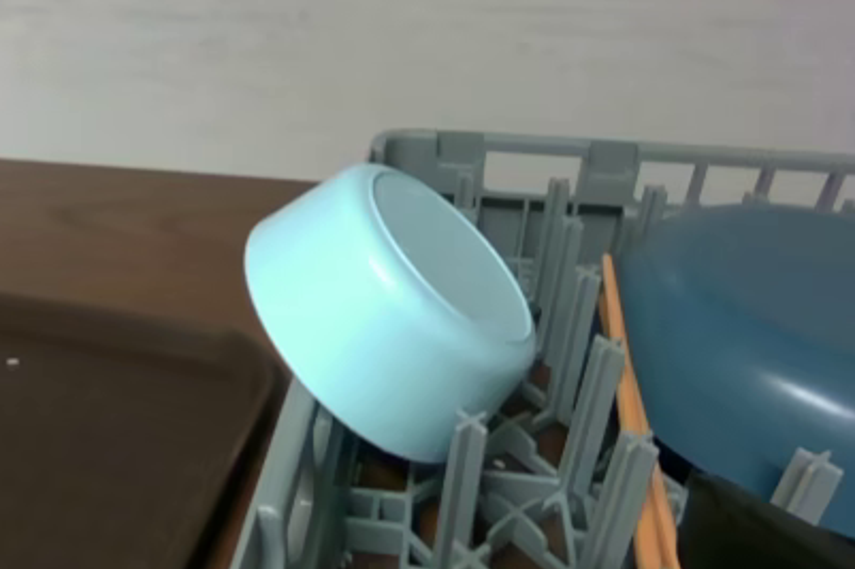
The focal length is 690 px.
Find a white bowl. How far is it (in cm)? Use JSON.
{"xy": [384, 290], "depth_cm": 21.9}
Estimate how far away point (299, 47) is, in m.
0.578
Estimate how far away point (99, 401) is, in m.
0.368
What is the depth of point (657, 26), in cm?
52.4
